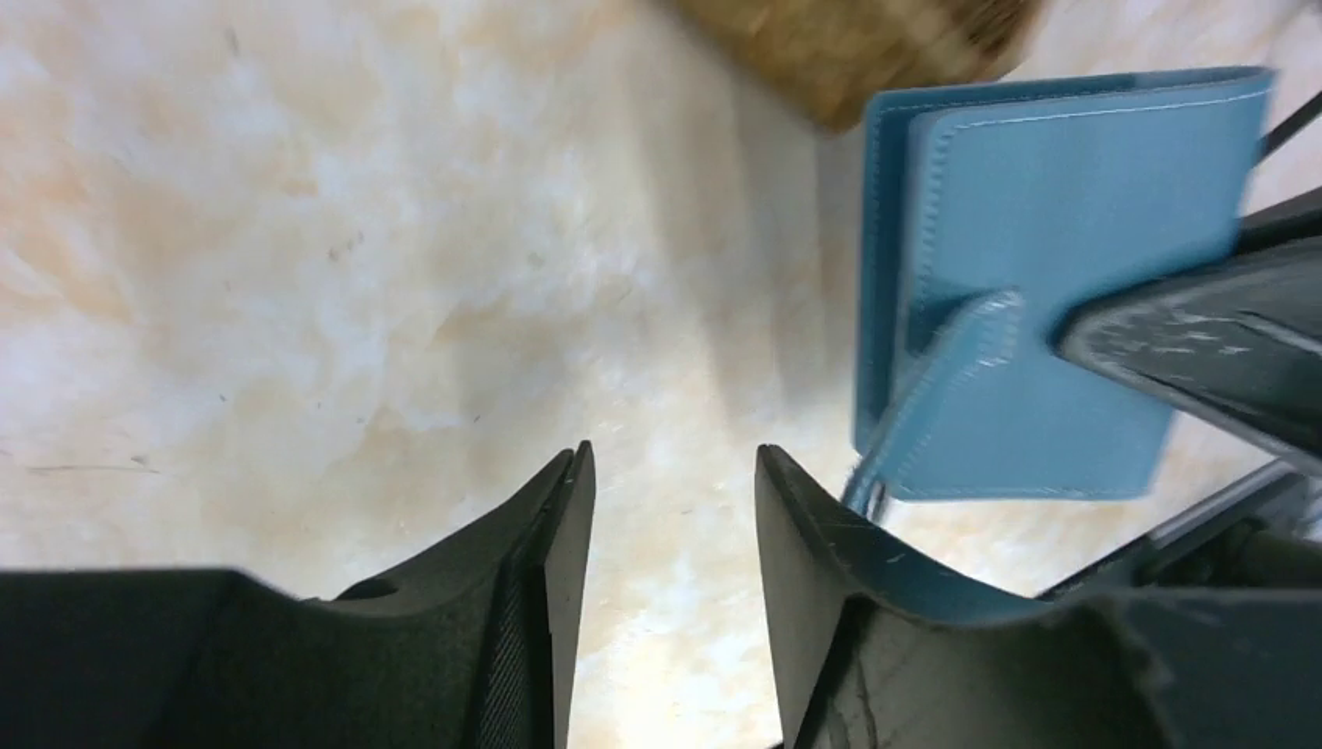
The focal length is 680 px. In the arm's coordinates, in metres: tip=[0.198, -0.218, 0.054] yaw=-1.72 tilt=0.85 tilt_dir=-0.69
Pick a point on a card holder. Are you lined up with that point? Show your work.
Card holder: pixel (1053, 188)
Going straight down, the gripper lands at: (585, 417)
Error right in the image ≈ 0.072 m
Error up in the image ≈ 0.059 m
Image right, in the arm's axes = (cos(yaw), sin(yaw)) = (cos(-1.72), sin(-1.72)) = (-0.149, -0.989)
Image up, in the arm's axes = (-sin(yaw), cos(yaw)) = (0.989, -0.149)
Move = error right * image right + error up * image up = 0.072 * (-0.149, -0.989) + 0.059 * (0.989, -0.149) = (0.048, -0.080) m
Target = tip + move = (0.198, -0.218) + (0.048, -0.080) = (0.246, -0.298) m
Distance to move = sqrt(0.048^2 + (-0.080)^2) = 0.093 m
Lined up (within 0.02 m)? 0.093 >= 0.02, so no
